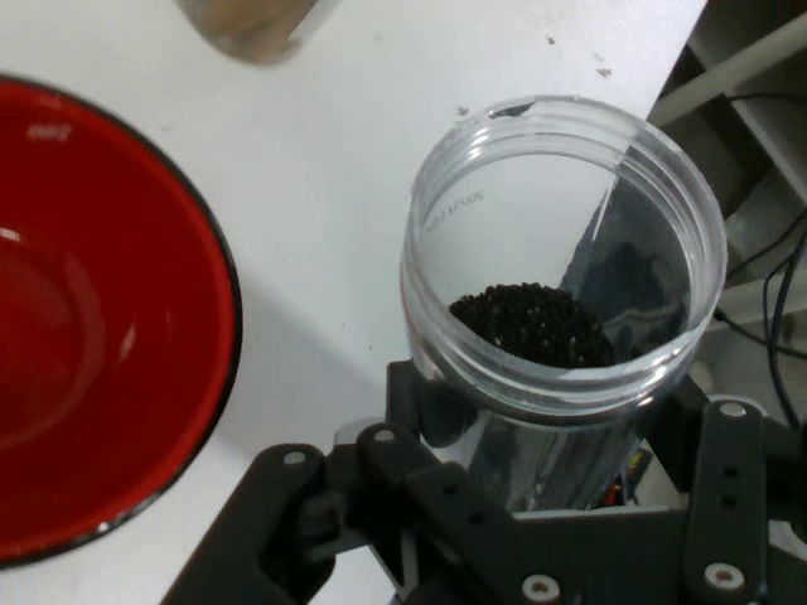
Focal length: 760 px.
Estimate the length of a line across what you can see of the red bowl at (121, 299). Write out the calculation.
Actual size ≈ 13.1 cm
Edges: (120, 121), (120, 522)
Size in the image = 522 - 121 = 401 px
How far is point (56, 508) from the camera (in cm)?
23.8
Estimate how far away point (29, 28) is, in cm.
30.9
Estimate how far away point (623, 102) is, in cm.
50.6
